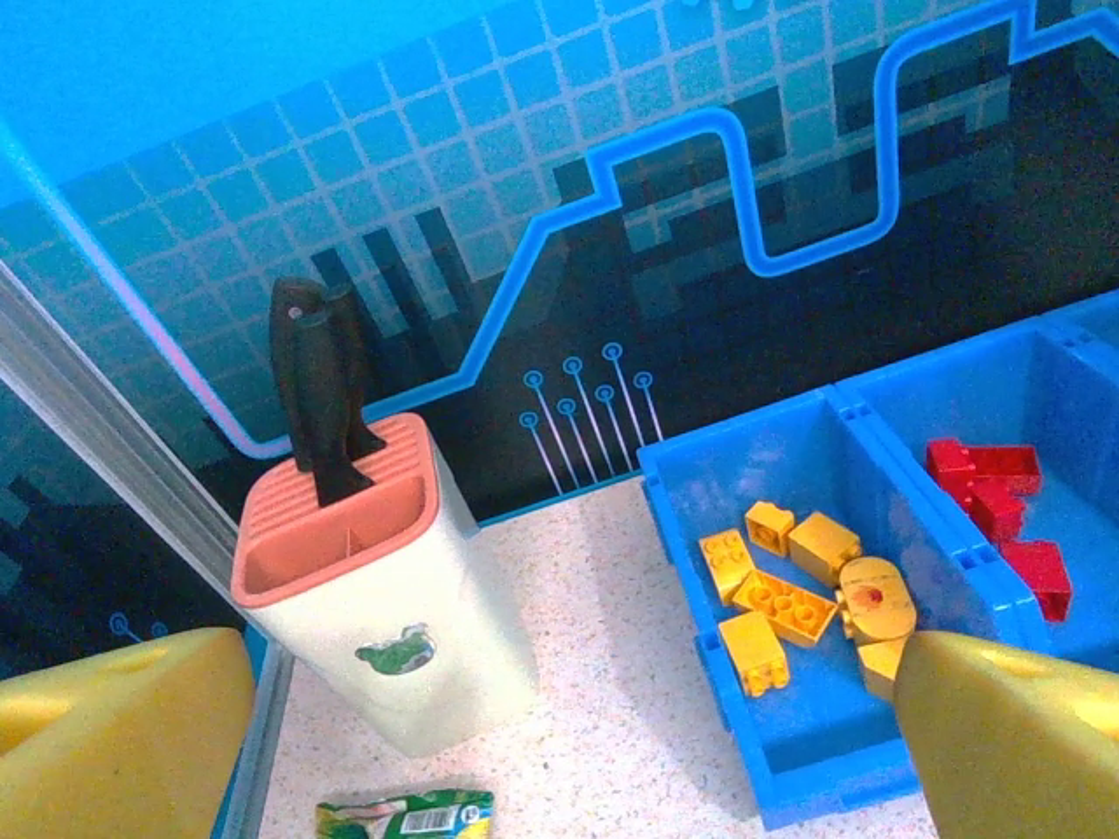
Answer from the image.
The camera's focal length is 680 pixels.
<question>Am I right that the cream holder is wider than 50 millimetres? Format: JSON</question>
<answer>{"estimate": true}</answer>
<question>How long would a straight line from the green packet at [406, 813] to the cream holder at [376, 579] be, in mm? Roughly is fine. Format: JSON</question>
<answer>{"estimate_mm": 179}</answer>
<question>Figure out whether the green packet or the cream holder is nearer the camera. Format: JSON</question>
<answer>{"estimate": "cream holder"}</answer>
